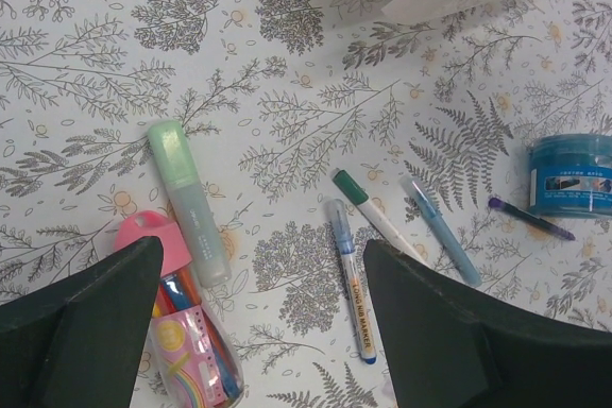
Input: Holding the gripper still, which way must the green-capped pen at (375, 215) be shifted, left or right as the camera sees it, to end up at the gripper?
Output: Left
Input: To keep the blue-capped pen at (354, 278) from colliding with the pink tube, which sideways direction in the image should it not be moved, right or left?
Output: Left
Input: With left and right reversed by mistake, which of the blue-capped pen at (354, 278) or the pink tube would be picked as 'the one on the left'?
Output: The blue-capped pen
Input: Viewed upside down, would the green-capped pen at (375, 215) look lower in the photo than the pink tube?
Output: Yes
